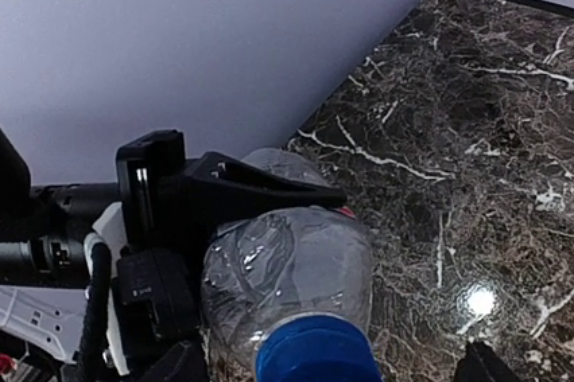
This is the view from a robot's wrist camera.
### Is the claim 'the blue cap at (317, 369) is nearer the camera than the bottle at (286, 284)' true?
Yes.

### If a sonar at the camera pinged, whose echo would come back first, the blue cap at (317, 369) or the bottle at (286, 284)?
The blue cap.

